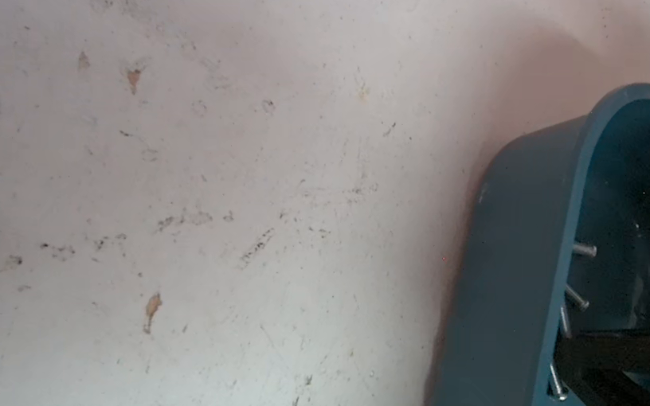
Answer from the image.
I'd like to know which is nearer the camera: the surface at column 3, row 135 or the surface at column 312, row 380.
the surface at column 3, row 135
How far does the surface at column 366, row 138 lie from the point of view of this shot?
roughly 20.3 cm
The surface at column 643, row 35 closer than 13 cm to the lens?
no
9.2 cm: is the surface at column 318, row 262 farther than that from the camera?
yes
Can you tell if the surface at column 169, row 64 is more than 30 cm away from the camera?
no
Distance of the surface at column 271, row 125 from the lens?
roughly 18.6 cm
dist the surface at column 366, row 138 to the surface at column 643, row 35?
roughly 20.6 cm
